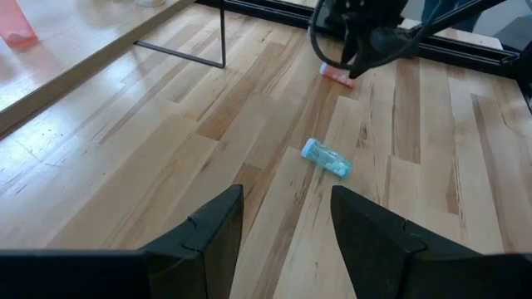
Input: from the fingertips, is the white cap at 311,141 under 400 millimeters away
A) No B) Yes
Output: B
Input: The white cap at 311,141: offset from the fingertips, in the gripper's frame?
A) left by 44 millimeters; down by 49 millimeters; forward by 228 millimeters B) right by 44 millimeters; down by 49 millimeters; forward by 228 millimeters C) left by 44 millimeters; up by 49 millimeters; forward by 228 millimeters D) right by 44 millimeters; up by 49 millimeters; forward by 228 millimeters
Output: B
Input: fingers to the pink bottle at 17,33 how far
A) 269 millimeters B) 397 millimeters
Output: A
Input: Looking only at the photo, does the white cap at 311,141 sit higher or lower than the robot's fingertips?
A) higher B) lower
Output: A
